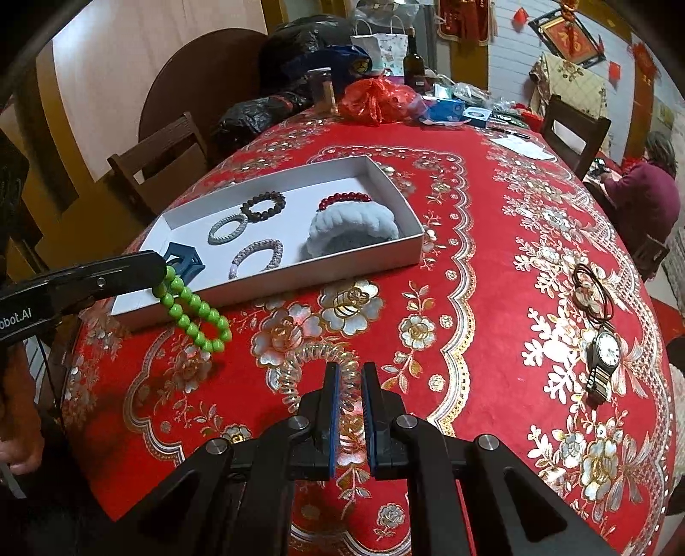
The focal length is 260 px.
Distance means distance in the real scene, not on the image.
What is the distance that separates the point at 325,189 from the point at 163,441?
35.5 cm

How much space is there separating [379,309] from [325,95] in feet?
2.63

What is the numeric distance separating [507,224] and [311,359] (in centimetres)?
27.1

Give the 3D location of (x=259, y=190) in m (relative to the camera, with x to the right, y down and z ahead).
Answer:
(-0.124, -0.167, 0.351)

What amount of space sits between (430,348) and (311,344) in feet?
0.29

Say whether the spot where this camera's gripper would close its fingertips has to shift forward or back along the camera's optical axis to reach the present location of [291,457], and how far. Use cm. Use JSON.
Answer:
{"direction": "back", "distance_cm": 6.2}

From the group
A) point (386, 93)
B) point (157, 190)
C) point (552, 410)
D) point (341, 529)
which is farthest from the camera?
point (157, 190)

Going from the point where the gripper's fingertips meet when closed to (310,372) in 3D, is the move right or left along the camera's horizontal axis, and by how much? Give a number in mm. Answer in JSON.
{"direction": "left", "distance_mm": 25}

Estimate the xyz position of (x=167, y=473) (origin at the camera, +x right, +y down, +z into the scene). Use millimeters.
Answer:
(-137, 132, 139)

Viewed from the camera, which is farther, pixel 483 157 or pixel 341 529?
pixel 483 157

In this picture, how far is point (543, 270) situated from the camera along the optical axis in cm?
21.6

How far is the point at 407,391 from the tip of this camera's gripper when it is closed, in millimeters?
62

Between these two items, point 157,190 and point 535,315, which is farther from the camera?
point 157,190

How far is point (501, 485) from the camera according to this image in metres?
0.05

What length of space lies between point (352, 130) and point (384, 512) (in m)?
0.71

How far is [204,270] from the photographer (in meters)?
0.27

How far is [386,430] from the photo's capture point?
0.08m

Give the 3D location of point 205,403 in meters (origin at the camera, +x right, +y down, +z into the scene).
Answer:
(-0.109, 0.079, 0.178)

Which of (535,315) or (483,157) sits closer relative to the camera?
(535,315)

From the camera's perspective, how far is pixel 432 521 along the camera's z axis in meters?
0.04

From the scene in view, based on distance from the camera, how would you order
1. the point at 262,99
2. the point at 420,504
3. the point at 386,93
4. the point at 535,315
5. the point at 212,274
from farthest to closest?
the point at 262,99 > the point at 386,93 > the point at 212,274 > the point at 535,315 > the point at 420,504

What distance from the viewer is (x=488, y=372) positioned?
0.17 m

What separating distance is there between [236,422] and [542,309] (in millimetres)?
271

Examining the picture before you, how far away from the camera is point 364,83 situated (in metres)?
0.54

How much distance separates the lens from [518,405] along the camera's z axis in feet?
0.48

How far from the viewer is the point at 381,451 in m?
0.07

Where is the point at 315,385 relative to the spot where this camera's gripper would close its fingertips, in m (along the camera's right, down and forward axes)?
(-0.021, 0.021, 0.050)
